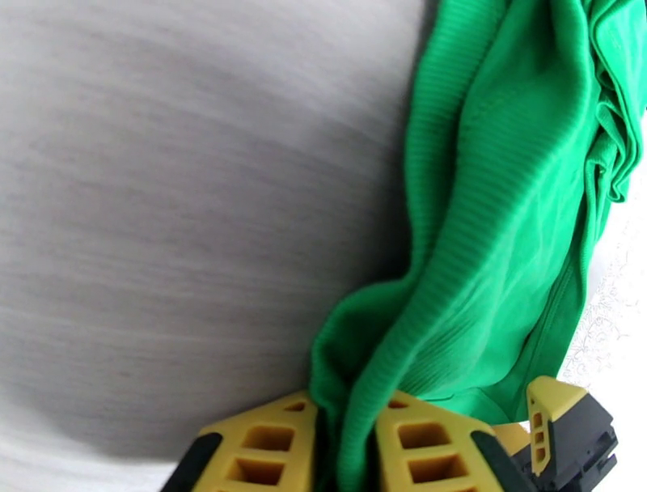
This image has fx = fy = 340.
Operator: Next: pixel (129, 297) or pixel (350, 314), which is closer to the camera?
Robot: Pixel (129, 297)
Operator: What depth does the camera see pixel (472, 117) at?
Robot: 6.3 cm
Operator: checking depth order, pixel (239, 421) or pixel (306, 387) nearer the camera?
Robot: Pixel (239, 421)
Operator: distance from pixel (390, 426) to pixel (306, 387)?
Robot: 2.9 cm
Operator: dist pixel (472, 117) to pixel (129, 297)?
Robot: 7.4 cm
Operator: Give an estimate of the distance between pixel (239, 421) and pixel (487, 95).
Robot: 9.0 cm
